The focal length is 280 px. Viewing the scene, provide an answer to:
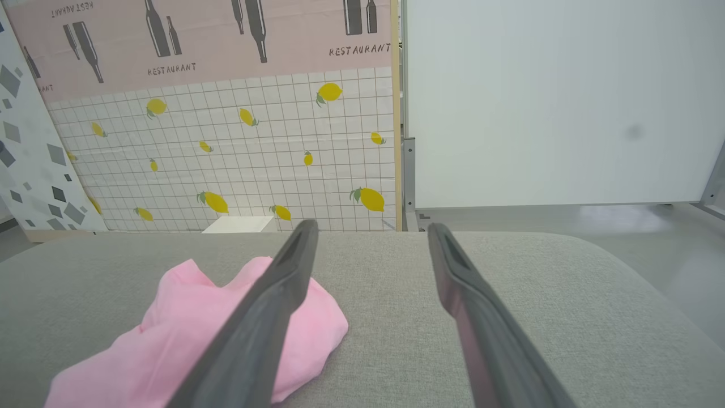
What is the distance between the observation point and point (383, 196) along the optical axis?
0.926 meters

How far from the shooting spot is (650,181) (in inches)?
37.25

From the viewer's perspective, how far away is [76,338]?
0.284 meters

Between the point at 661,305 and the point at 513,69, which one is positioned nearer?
the point at 661,305

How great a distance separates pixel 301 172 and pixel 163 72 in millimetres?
511

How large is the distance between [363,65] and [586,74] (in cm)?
67.7

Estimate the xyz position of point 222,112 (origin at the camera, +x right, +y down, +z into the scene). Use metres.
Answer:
(-0.443, -0.282, 0.869)

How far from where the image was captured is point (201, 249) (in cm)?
44.0

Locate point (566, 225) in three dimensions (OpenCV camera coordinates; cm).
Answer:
(79.8, 8.9, 109.3)

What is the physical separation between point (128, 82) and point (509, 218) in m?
1.411

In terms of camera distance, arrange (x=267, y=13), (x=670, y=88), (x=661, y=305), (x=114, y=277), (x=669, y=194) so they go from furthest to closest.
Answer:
(x=669, y=194) > (x=670, y=88) > (x=267, y=13) > (x=114, y=277) > (x=661, y=305)

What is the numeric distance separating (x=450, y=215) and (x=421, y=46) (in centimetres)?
61.1

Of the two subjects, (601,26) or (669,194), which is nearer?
(601,26)

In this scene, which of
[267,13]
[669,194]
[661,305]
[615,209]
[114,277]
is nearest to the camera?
[661,305]

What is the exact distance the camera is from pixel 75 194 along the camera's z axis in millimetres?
1084

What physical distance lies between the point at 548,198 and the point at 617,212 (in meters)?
0.350

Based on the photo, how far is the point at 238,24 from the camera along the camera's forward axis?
2.489ft

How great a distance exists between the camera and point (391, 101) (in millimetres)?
801

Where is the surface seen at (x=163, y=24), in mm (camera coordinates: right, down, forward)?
(-572, -509, 772)

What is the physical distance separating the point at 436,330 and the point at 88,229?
1.541 metres

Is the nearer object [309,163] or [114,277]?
[114,277]

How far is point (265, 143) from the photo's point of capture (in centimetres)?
89.8

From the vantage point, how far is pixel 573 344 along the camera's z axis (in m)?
0.244
